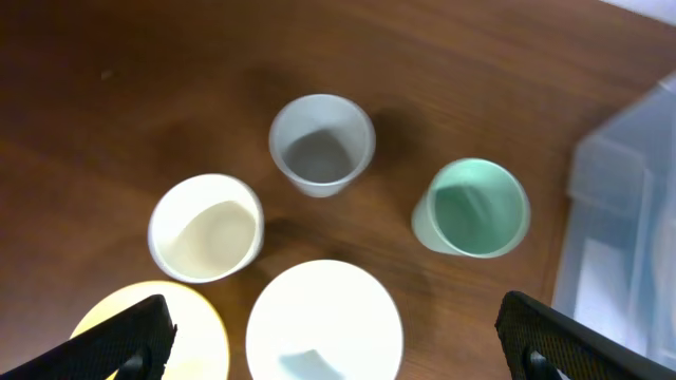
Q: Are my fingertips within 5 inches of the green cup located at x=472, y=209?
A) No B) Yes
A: A
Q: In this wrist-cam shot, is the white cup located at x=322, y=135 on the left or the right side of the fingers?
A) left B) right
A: A
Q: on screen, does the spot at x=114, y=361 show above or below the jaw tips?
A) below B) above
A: A
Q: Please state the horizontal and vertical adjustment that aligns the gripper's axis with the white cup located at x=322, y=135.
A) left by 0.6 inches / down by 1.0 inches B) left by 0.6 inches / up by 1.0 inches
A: A
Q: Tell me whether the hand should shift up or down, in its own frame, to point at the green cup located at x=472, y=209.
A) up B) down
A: B
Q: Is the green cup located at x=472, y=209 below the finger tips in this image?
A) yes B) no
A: B
